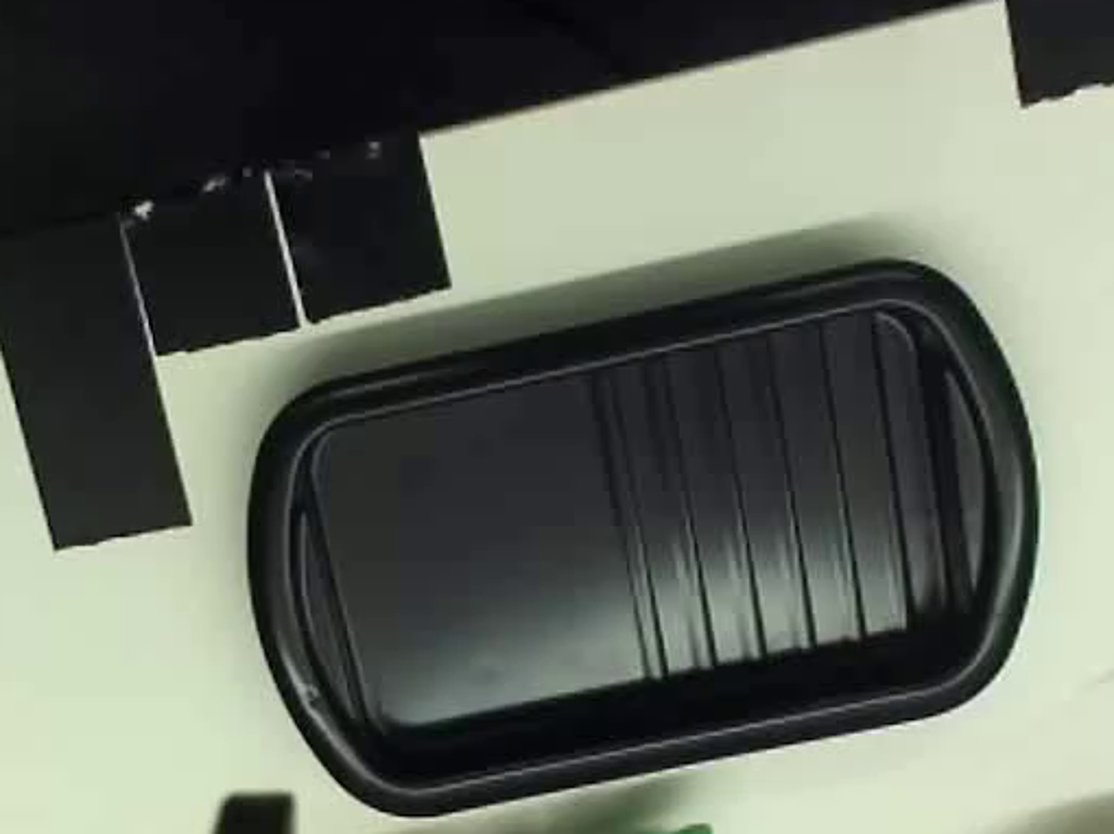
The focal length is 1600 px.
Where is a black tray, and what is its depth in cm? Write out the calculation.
Pixel: (636, 535)
Edges: (258, 618), (1031, 463)
Apparent size = sqrt((1031 - 258)^2 + (618 - 463)^2) = 788 px
Physical size ≈ 26.2 cm
Depth = focal length * physical size / apparent size = 1600 * 26.2 / 788 = 53.2 cm
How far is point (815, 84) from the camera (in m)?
0.52
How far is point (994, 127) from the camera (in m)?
0.52
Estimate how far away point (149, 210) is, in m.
0.53
